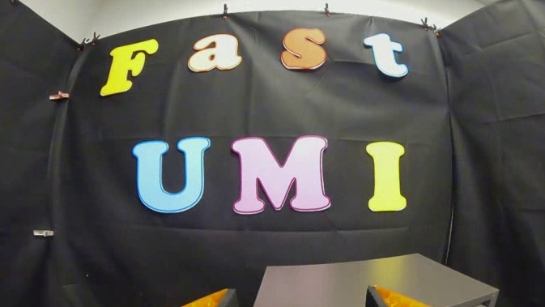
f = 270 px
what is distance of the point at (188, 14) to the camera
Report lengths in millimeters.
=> 1179 millimeters from the camera.
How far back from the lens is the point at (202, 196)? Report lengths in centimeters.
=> It's about 93.4 centimeters away.
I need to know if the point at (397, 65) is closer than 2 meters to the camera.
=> yes
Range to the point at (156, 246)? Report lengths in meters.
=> Its depth is about 0.888 meters.
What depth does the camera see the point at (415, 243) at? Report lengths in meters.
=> 0.867 meters.
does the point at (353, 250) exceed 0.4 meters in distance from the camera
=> yes
